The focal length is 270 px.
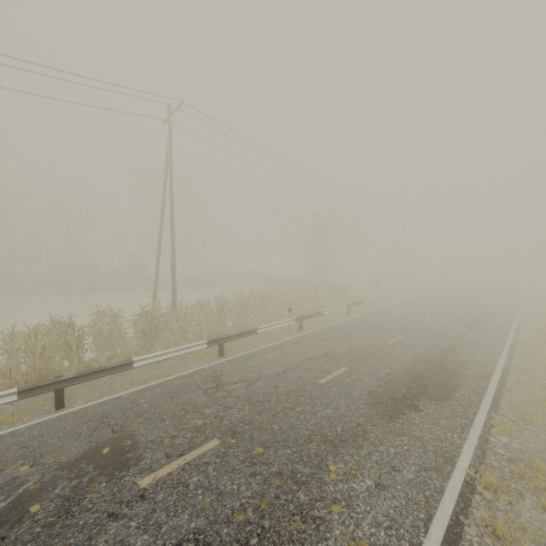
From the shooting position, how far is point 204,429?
5910mm

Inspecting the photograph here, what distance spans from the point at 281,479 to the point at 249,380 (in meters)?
3.70

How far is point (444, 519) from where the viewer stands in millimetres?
4090

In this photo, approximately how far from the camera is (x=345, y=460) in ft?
16.8

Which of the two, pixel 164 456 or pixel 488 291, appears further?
pixel 488 291

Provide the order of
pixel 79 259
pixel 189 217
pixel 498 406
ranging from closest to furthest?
1. pixel 498 406
2. pixel 79 259
3. pixel 189 217

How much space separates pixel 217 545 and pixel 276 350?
7.42 m

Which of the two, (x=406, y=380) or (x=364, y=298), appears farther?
(x=364, y=298)

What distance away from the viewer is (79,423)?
6.15 metres

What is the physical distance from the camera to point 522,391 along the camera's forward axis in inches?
320

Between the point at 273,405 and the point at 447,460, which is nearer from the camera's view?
the point at 447,460

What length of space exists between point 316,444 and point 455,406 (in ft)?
13.6

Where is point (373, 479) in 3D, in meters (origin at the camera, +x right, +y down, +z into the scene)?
(1.74, 3.58, 4.74)

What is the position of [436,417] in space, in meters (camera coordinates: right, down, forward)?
(3.92, 3.47, 6.56)

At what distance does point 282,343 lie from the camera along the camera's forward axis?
11.9 metres

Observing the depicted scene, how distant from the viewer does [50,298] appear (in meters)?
25.1

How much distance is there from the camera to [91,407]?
22.6ft

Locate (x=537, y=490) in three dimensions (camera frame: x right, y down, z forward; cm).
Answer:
(461, 381, 477)

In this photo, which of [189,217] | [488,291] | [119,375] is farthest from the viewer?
[189,217]

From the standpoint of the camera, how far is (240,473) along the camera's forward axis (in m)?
4.77

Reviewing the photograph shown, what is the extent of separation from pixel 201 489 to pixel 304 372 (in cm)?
487

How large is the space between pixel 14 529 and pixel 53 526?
513 millimetres
